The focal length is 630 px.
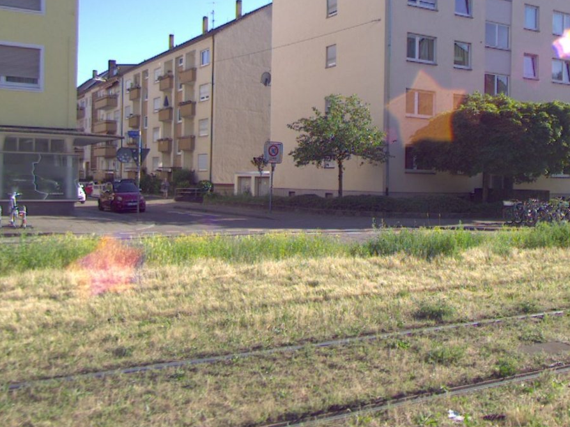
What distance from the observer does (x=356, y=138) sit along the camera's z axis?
2772cm

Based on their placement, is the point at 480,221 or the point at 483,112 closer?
the point at 480,221

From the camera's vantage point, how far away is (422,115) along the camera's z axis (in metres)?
32.9

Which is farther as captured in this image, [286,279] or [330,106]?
[330,106]

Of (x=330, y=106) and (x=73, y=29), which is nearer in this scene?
(x=73, y=29)

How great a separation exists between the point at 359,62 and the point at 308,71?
16.9ft

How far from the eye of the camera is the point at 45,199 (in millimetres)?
24052

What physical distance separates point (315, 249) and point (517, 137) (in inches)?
734

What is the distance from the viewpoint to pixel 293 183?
3932 cm

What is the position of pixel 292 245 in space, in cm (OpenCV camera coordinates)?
(15, 55, 1166)

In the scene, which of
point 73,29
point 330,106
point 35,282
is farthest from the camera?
point 330,106

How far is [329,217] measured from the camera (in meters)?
26.7

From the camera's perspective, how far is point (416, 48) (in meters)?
32.8

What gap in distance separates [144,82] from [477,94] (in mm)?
40349

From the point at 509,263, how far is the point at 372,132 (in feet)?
58.8

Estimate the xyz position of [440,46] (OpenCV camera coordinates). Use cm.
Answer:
(840, -867, 3331)

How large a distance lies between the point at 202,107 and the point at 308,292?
45489 mm

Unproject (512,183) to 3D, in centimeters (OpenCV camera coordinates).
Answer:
(1338, -171, 3657)

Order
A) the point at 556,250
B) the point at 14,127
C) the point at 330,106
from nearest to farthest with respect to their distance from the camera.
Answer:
the point at 556,250 → the point at 14,127 → the point at 330,106

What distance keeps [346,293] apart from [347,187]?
87.5 feet

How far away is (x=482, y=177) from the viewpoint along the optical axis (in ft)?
99.7

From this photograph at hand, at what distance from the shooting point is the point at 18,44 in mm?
23252

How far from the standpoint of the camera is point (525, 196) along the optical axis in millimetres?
30690
